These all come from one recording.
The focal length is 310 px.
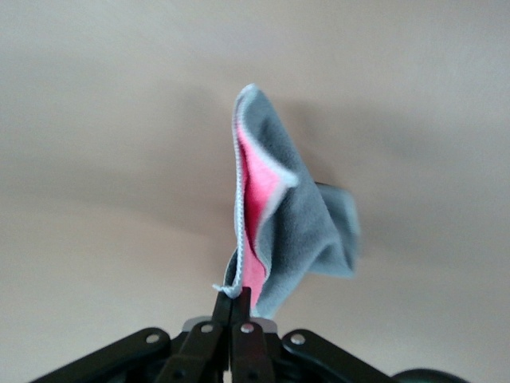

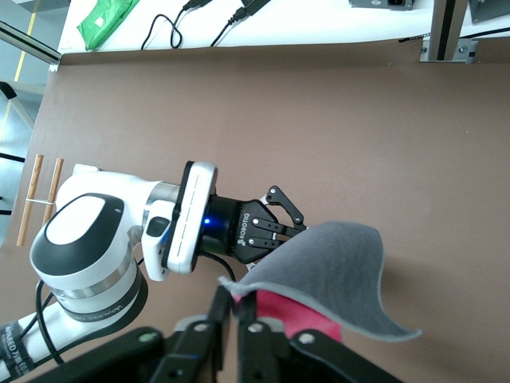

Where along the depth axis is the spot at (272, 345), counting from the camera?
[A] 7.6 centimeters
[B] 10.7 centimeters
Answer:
B
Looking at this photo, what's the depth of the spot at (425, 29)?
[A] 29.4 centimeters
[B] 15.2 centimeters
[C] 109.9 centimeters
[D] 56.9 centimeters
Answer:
D
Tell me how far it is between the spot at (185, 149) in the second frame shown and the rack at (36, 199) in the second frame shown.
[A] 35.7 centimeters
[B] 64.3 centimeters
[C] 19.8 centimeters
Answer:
B
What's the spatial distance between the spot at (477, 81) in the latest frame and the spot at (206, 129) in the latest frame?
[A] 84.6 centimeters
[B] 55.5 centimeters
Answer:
B
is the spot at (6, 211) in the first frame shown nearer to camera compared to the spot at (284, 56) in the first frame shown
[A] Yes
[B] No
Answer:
B
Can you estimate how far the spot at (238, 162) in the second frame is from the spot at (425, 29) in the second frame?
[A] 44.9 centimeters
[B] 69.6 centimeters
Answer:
A
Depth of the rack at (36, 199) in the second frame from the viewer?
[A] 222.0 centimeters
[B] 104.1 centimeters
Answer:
B
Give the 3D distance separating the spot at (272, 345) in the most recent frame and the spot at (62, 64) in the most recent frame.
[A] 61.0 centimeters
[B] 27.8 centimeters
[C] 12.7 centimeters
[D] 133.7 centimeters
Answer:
D
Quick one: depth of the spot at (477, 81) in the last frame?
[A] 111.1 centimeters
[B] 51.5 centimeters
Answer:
B
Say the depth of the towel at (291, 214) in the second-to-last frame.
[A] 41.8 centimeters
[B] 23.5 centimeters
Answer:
B
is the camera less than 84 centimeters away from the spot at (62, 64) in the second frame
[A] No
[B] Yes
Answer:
A
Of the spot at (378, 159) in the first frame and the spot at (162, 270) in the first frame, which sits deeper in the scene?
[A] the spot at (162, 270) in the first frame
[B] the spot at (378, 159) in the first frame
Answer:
A
